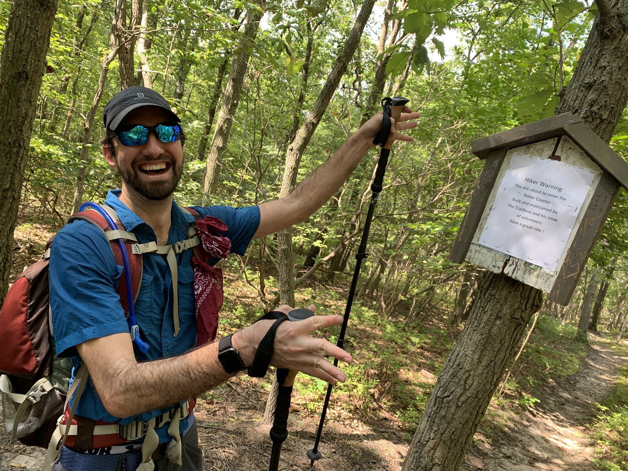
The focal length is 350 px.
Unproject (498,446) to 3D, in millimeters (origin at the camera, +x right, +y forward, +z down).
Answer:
(2806, 5387, 3202)

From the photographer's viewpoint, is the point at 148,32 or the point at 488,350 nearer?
the point at 488,350

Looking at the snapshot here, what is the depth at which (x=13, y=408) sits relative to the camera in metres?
1.52

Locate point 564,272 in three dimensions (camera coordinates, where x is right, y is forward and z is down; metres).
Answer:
(1.22, 1.73, 0.18)

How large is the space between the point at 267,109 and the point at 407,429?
5268 millimetres

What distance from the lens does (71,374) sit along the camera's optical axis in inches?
56.9

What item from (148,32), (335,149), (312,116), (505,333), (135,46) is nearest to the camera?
(505,333)

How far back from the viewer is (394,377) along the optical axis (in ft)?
20.2

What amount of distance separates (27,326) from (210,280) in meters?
0.69

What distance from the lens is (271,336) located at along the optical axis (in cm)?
102

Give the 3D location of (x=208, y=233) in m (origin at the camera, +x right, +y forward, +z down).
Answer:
(-0.51, 1.73, -0.01)

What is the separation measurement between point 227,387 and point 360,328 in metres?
3.89

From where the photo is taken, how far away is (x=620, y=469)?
5.70 m

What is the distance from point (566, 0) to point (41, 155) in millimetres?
6709

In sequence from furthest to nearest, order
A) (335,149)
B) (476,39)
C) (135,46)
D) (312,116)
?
(476,39) → (335,149) → (135,46) → (312,116)

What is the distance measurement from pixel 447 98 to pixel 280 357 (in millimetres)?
6839

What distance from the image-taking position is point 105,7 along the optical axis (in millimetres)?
7051

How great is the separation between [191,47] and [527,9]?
841 cm

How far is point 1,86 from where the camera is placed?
8.29 feet

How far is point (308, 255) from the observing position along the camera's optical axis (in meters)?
10.9

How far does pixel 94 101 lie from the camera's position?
5363 mm

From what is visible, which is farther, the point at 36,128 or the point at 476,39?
the point at 476,39
